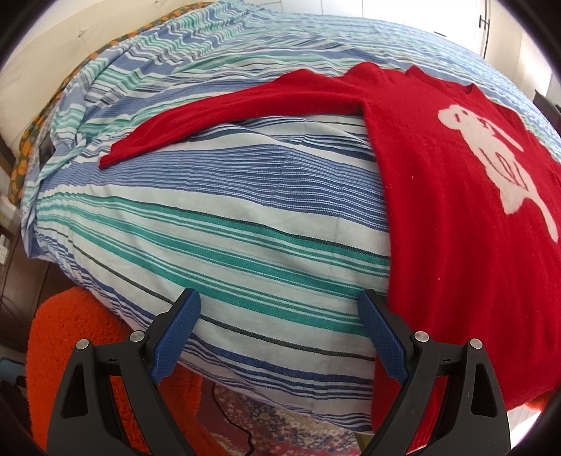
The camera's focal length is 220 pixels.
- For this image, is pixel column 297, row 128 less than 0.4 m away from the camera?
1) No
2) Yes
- 2
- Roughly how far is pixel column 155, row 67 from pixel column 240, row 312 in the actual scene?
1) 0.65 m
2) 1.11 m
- 1
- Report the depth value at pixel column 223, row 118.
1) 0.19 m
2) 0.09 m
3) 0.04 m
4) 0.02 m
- 1
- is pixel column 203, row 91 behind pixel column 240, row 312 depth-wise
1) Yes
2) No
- 1
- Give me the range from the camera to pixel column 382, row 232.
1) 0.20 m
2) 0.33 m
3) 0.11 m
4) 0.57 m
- 3
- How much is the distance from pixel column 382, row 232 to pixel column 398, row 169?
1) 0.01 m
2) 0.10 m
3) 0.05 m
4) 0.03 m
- 3
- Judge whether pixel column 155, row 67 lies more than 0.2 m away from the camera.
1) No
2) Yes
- 2
